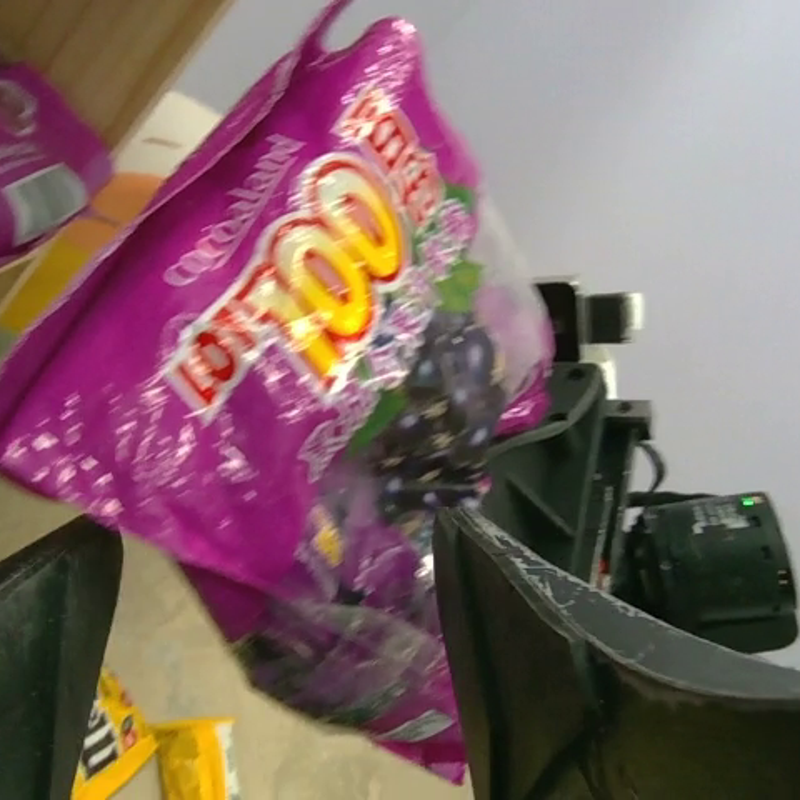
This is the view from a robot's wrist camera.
Which way should the packet @ (194, 754) slide to get farther from the centre of the photo, left or right?
left
To slide the magenta bag @ (254, 392) toward the centre of the photo, which side of it should you push on, right or left?
left
Sliding the camera sideways to centre the magenta bag @ (254, 392), which way should it move, right or left?
left
